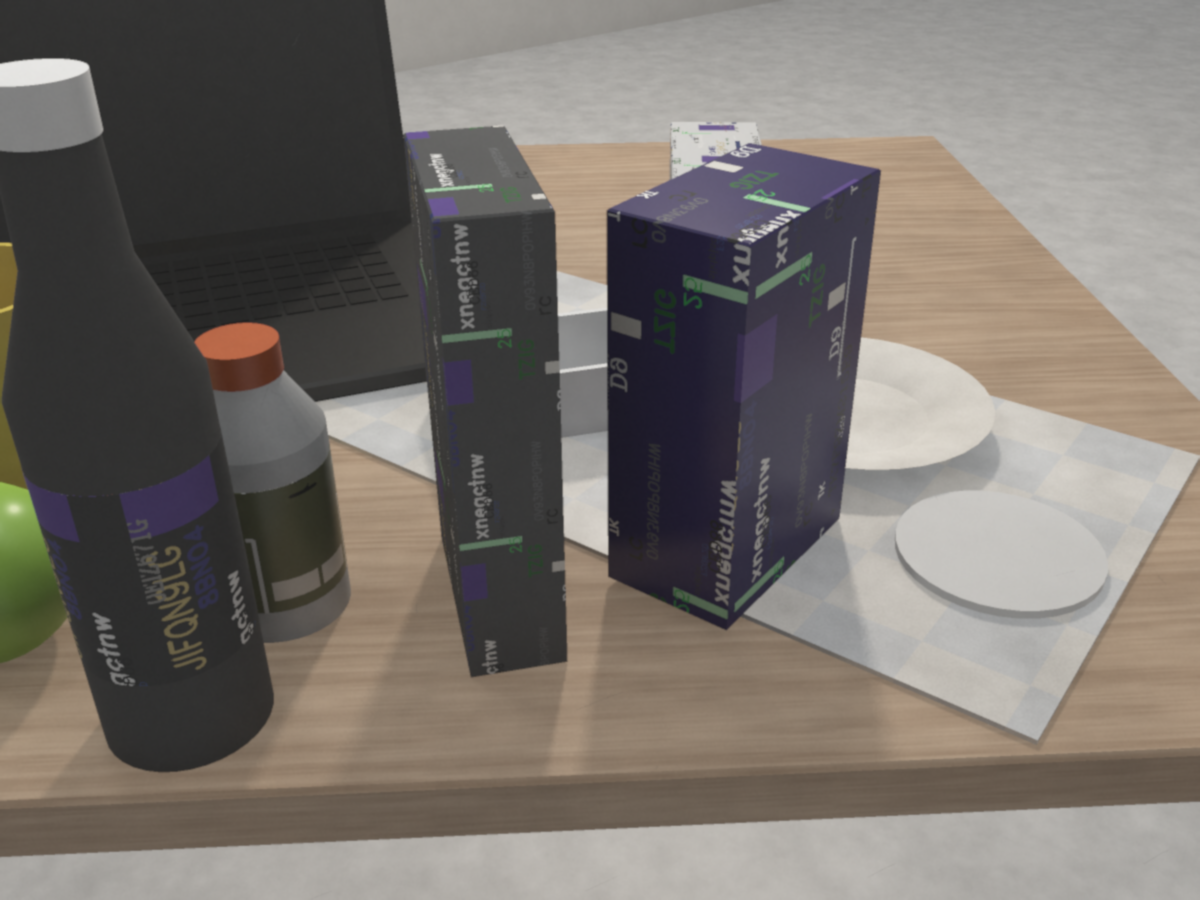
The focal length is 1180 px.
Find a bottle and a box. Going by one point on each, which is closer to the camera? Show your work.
Bottle: at (121, 446), depth ≈ 34.4 cm
Box: at (732, 371), depth ≈ 41.0 cm
Depths: 34.4 < 41.0
Closer: bottle
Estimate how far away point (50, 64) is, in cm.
32.2
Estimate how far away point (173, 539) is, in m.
0.366
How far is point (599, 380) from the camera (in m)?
0.587
